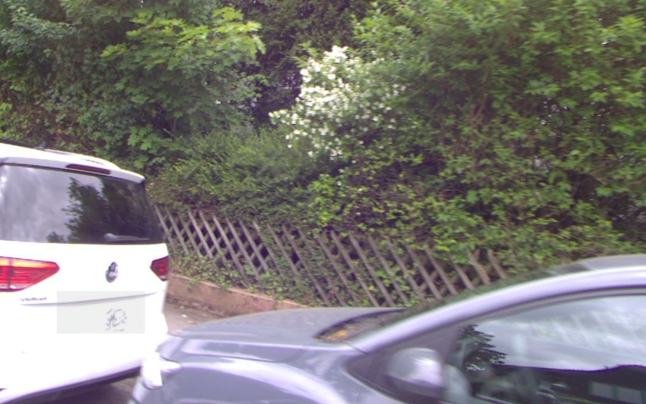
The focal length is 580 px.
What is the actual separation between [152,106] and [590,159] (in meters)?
4.87

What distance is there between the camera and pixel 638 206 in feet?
16.9

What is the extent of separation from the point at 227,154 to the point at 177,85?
0.98 meters

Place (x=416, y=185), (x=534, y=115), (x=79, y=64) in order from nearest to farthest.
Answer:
1. (x=534, y=115)
2. (x=416, y=185)
3. (x=79, y=64)

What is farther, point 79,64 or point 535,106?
point 79,64

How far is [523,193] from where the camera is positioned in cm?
533

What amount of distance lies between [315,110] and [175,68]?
188 cm

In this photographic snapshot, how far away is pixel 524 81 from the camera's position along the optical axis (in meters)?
5.10

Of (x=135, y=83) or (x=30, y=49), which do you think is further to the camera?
(x=30, y=49)

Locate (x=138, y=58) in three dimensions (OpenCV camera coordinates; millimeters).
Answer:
(-2156, -1602, 6626)

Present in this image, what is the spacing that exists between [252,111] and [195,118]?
1.77 metres

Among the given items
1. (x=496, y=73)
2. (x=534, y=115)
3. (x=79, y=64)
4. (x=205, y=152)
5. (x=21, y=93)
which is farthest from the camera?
(x=21, y=93)

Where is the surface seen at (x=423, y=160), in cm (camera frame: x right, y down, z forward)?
(94, -39, 561)

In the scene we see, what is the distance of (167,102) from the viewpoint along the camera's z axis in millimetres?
6895

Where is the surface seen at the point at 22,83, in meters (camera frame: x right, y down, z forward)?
(-4.37, -1.67, 8.14)

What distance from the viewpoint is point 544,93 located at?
15.7 feet

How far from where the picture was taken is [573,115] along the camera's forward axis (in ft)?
17.2

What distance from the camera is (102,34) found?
22.9 ft

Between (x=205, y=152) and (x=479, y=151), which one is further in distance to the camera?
(x=205, y=152)

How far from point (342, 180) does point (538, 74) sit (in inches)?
79.1

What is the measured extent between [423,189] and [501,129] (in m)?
0.89

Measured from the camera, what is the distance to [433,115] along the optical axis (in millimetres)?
5561

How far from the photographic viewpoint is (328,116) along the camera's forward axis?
19.2 feet
